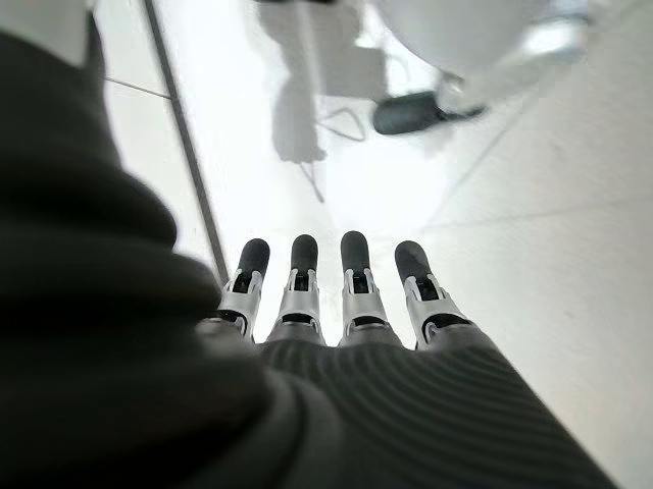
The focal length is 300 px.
<question>Compute the norm of the vector from the point at column 516, row 299 to the point at column 600, row 338. (in meters)</question>
<answer>0.156 m</answer>
<question>Depth reading at the point at column 201, row 120 in meters?</question>
<answer>0.531 m</answer>
<question>Work out how far the point at column 216, row 41 is from the camera's viewpoint. (in meters)</question>
<answer>0.486 m</answer>
<question>is the camera less than 0.4 m away from the point at column 516, row 299</question>
<answer>No</answer>
<question>What distance separates the point at column 600, row 338 from the camera in meters?</question>
<answer>0.507 m</answer>
<question>Estimate, in the real 3D scene, the distance from the point at column 548, row 247 to the point at column 201, row 120. (in meters)</question>
<answer>0.612 m</answer>
<question>distance camera the point at column 631, row 281
(in meters)</question>
<answer>0.467 m</answer>
<question>Can you tell how far the point at column 548, row 247 is from the camera in meters?</question>
<answer>0.478 m</answer>
